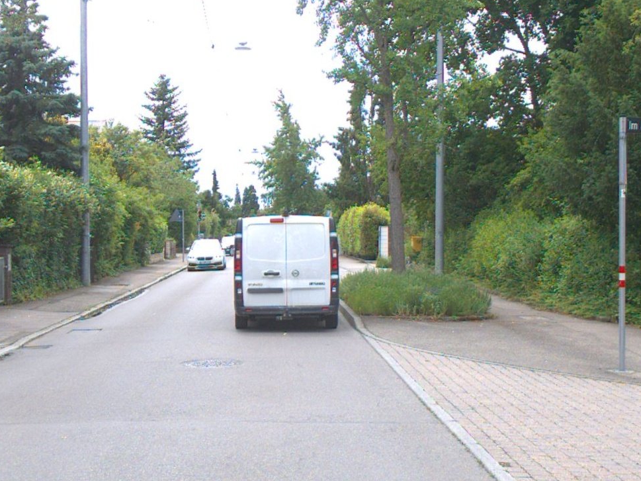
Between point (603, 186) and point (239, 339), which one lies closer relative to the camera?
point (239, 339)

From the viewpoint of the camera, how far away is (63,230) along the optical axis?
29.9 m

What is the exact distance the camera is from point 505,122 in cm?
3724

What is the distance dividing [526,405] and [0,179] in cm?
1355

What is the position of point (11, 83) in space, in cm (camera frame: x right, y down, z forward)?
(-981, -477, 3375)

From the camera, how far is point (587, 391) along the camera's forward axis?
1228cm

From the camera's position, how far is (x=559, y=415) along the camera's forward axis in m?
10.3

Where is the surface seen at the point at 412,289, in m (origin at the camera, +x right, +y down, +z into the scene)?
(1.72, 0.88, 19.99)

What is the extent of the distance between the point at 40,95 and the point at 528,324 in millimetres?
20731

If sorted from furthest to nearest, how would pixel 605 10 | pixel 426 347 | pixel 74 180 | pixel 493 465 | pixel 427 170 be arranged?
1. pixel 427 170
2. pixel 74 180
3. pixel 605 10
4. pixel 426 347
5. pixel 493 465

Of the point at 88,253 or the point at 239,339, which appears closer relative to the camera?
the point at 239,339

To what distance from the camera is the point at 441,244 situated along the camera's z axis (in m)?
35.8

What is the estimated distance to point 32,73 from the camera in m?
32.6

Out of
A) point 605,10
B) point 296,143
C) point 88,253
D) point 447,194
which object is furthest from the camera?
point 296,143

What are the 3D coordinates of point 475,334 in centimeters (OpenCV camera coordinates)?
(254, 147, 1764)

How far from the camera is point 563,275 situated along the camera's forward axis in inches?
949

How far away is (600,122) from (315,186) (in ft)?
188

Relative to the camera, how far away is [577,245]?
23.9 m

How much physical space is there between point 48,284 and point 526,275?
43.0 ft

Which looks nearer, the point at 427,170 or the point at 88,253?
the point at 88,253

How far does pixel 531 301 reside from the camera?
24.9 meters

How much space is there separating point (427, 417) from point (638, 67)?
12.2 meters

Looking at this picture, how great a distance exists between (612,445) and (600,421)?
135 centimetres
